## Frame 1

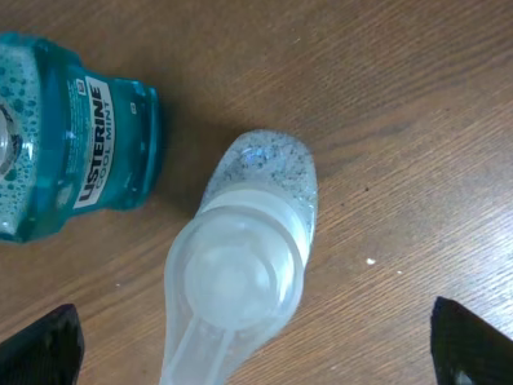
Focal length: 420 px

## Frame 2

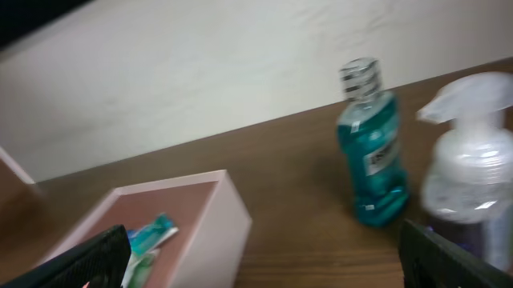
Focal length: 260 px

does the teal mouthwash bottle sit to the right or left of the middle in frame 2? right
